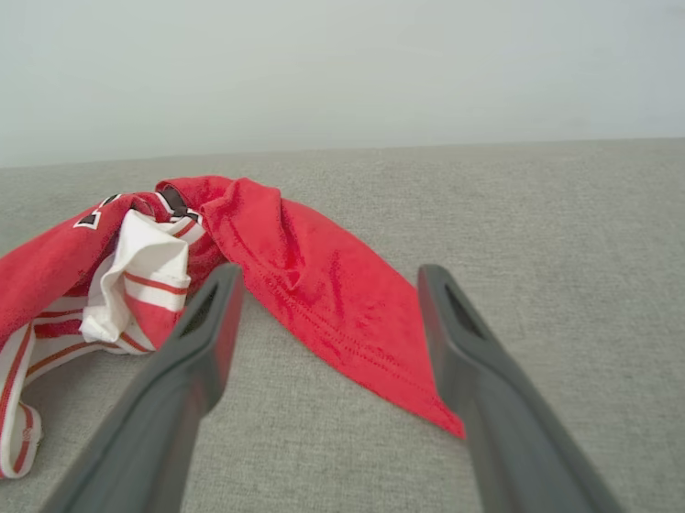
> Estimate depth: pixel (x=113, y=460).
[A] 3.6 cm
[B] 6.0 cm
B
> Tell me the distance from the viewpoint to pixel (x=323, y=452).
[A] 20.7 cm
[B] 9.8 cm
A
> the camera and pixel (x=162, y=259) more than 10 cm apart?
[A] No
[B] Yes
B
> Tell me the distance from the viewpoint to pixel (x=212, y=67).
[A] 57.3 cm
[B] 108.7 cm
A
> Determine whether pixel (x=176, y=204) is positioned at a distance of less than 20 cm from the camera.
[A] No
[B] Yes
A
